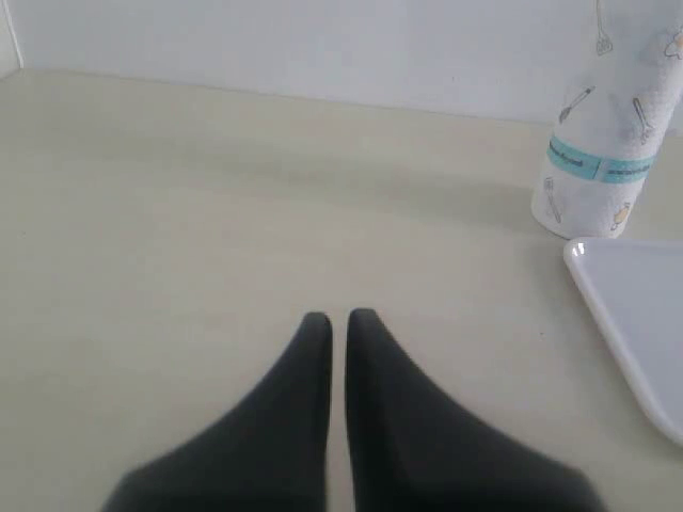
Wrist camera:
- the tray near (x=639, y=320) forward offset from the jaw tips along the approach axis: 211 mm
- gripper tip distance to the paper towel roll near (x=609, y=149): 359 mm
- the tray near (x=639, y=320) left-right relation to gripper: Right
